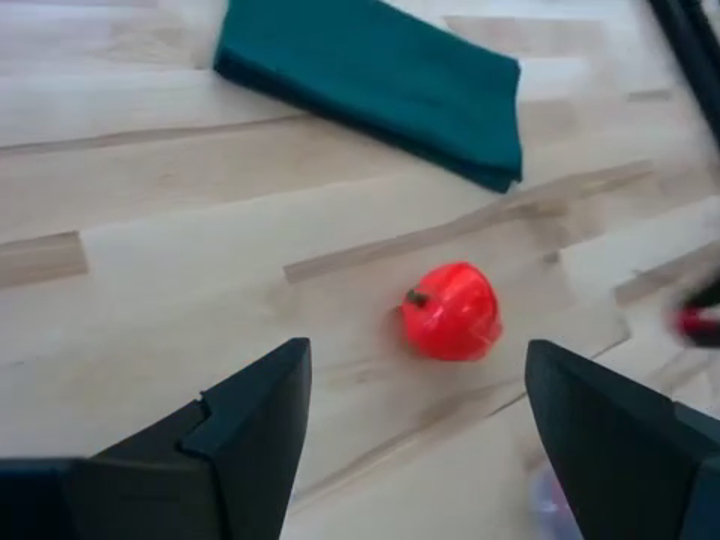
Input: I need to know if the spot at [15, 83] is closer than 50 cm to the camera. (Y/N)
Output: Y
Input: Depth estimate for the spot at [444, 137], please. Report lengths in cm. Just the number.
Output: 34.8
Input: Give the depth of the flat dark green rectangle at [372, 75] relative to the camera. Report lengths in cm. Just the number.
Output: 34.2
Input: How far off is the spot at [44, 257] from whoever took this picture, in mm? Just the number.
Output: 236
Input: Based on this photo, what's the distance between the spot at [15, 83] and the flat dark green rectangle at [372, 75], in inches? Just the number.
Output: 8.2
